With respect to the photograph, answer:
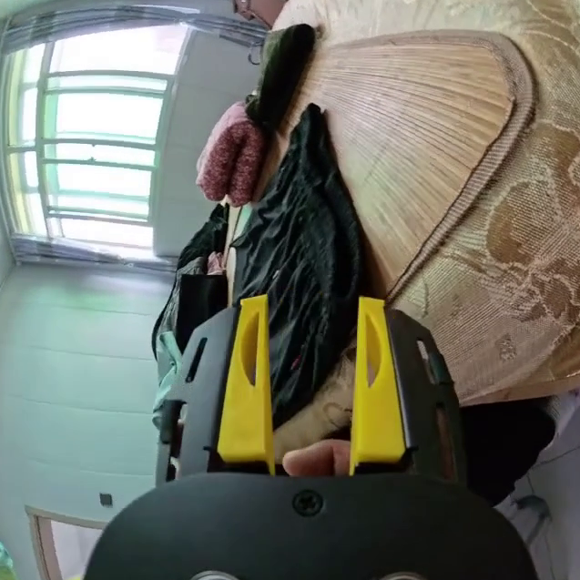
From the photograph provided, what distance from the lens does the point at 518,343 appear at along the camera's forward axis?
158 millimetres

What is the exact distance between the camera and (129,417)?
2447mm

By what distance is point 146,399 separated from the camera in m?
2.677

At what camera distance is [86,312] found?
3.036 metres

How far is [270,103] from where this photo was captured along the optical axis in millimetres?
741

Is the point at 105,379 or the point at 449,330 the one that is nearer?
the point at 449,330

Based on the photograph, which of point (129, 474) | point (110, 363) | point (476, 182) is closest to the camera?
point (476, 182)

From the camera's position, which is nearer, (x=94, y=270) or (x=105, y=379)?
(x=105, y=379)

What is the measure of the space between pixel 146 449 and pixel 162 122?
368.6 centimetres

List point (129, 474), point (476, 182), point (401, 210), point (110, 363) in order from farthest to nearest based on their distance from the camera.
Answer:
point (110, 363), point (129, 474), point (401, 210), point (476, 182)

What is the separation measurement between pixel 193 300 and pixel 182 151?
2302mm

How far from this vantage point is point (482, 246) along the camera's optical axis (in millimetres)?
153

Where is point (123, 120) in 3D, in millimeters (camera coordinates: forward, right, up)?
(2336, -2036, 2059)

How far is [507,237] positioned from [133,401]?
3.485 meters

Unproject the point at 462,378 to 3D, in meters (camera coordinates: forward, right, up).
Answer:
(0.206, 0.170, -0.086)

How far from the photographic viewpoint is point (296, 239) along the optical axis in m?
0.436

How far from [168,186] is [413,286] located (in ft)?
11.550

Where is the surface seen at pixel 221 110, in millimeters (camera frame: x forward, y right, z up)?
(2409, -785, 1991)

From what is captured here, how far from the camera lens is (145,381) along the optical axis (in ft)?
9.221

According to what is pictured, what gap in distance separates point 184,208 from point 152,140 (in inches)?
39.28

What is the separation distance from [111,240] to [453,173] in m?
4.486

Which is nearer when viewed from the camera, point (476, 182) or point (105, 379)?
point (476, 182)

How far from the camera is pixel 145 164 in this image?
2.799 meters
